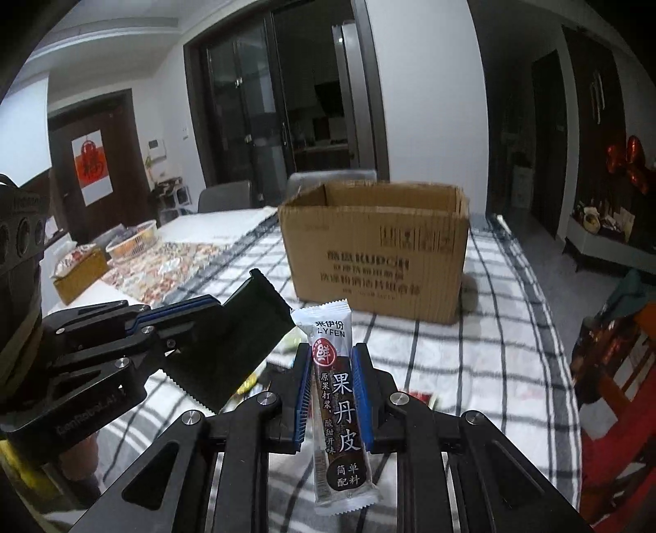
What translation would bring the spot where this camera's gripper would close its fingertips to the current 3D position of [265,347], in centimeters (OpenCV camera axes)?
(-4.2, 0.5, 2.2)

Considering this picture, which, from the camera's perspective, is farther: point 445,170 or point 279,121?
point 279,121

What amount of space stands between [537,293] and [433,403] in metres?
0.281

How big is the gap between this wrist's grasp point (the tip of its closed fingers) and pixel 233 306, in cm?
6.3

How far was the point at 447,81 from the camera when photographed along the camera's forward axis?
0.920m

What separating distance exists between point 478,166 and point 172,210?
2.456 meters

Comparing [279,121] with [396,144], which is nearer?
[396,144]

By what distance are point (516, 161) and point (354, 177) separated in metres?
3.194

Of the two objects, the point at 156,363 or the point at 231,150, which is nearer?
the point at 156,363

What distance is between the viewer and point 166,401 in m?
0.248

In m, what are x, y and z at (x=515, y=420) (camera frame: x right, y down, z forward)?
(0.186, 0.140, 0.175)

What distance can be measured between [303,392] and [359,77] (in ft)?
5.650

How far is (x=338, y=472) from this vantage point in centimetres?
8.2

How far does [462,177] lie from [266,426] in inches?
59.84

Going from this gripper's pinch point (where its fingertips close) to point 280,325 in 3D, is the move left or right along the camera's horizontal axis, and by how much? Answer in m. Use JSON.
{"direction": "left", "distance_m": 0.034}

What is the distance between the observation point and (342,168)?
3341mm

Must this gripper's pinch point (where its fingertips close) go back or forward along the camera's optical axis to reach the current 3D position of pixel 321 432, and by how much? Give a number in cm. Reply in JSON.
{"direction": "back", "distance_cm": 3.4}

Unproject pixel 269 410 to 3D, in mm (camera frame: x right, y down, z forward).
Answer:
(-20, 41, 72)

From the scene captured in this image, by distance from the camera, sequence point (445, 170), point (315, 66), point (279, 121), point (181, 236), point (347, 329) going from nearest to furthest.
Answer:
point (347, 329) < point (181, 236) < point (445, 170) < point (279, 121) < point (315, 66)

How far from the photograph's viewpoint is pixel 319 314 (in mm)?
133

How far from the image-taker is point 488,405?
201 millimetres

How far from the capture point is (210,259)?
591 millimetres

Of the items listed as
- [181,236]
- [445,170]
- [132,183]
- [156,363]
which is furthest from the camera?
[132,183]

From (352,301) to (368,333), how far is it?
51mm

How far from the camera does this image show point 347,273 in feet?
1.057

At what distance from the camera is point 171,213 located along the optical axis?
1973 millimetres

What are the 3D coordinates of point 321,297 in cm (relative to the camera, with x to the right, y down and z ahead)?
(-1.5, 2.3, 36.9)
